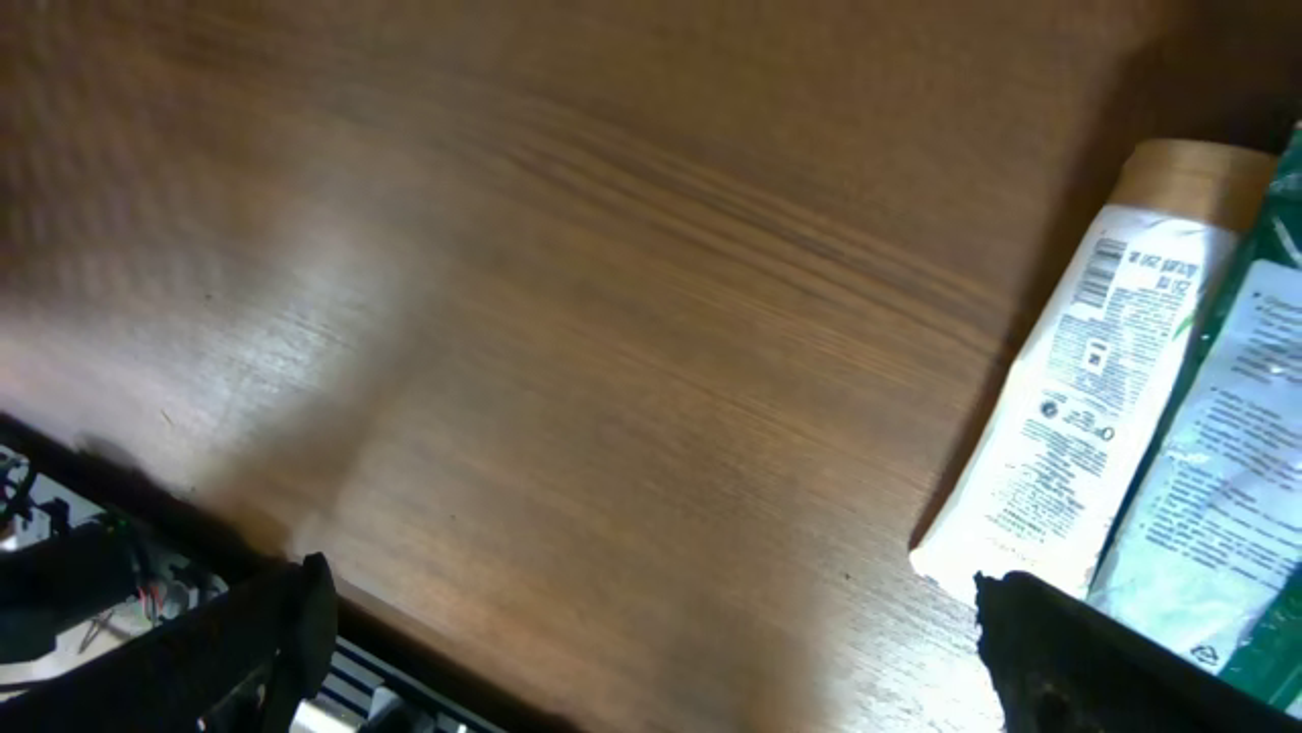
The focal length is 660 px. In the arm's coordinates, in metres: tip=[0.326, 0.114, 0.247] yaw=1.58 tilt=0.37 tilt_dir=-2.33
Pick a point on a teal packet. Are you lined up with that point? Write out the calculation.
Teal packet: at (1201, 577)
Where the gripper would land: (784, 348)
Gap right in the picture ~ 0.156 m
Gap up in the picture ~ -0.064 m
Picture right, in the arm's axes = (cos(yaw), sin(yaw)) = (cos(1.58), sin(1.58)) = (-0.009, 1.000)
Picture up, in the arm's axes = (-sin(yaw), cos(yaw)) = (-1.000, -0.009)
Move = gap right * picture right + gap up * picture up = 0.156 * (-0.009, 1.000) + (-0.064) * (-1.000, -0.009) = (0.063, 0.157) m
Goal = tip + move = (0.326, 0.114) + (0.063, 0.157) = (0.389, 0.271) m
Distance to move = sqrt(0.063**2 + 0.157**2) = 0.169 m
Lined up (within 0.02 m)? 0.169 >= 0.02, so no
